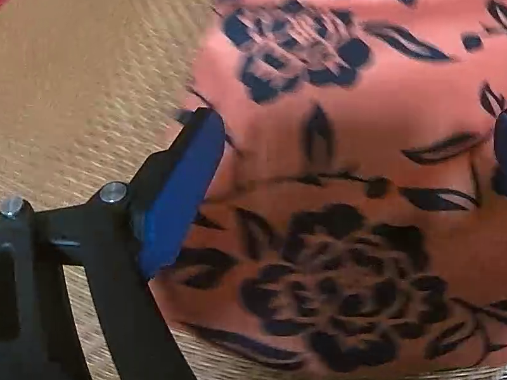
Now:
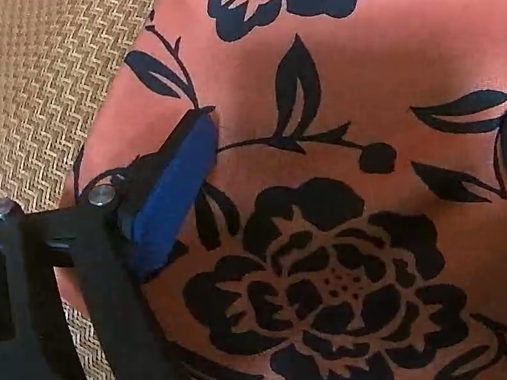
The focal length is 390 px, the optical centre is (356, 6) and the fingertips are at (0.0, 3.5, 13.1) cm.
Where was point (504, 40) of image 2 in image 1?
[473, 97]
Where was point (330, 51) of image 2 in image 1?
[342, 113]
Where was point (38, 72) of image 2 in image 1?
[84, 124]
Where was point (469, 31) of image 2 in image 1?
[446, 93]
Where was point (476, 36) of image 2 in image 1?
[451, 96]
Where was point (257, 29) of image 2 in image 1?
[284, 96]
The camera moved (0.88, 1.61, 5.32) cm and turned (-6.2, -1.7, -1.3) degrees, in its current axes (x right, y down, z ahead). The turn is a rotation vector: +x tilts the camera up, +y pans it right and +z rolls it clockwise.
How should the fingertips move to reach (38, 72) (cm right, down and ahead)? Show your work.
Match in image 1: (84, 124)
Lens distortion: too large to triangulate
Depth by eye ~ 17.9 cm
Right of the camera ~ -19.7 cm
Down from the camera ~ 4.1 cm
Offset = (right, down, depth) - fingertips = (-19.7, 4.1, 17.9) - (0.0, 3.5, 13.1) = (-19.7, 0.6, 4.8) cm
Between the fingers? no
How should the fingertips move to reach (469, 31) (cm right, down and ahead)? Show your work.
Match in image 1: (446, 93)
Lens distortion: too large to triangulate
Depth by eye ~ 14.1 cm
Right of the camera = (x - centre x) * depth / focal length = (469 - 356) * 14.1 / 390 = 4.1 cm
Down from the camera = (y - centre y) * depth / focal length = (31 - 6) * 14.1 / 390 = 0.9 cm
Offset = (right, down, depth) - fingertips = (4.1, 0.9, 14.1) - (0.0, 3.5, 13.1) = (4.1, -2.6, 1.0) cm
Between the fingers? no
